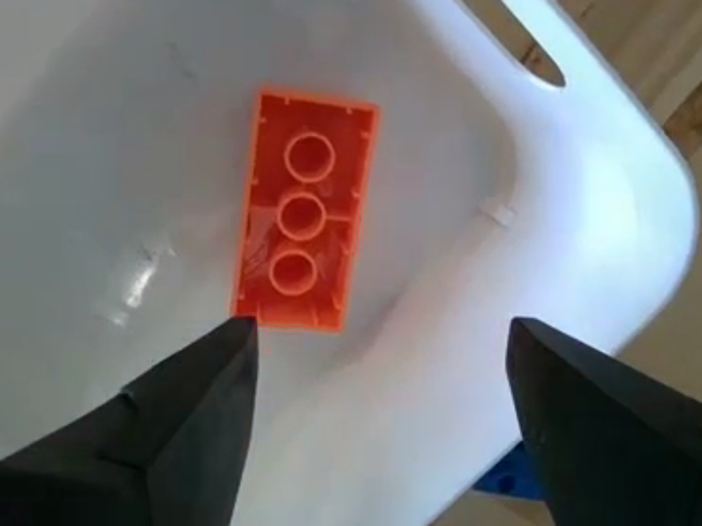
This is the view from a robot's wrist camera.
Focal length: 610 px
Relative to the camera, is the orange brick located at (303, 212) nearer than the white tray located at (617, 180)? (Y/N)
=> N
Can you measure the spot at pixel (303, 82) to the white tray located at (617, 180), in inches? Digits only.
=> 3.4
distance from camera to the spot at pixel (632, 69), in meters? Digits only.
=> 0.184
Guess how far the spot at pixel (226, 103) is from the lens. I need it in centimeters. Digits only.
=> 17.1
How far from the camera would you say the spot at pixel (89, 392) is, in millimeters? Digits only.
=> 196
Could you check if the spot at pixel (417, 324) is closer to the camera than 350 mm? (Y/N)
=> Y
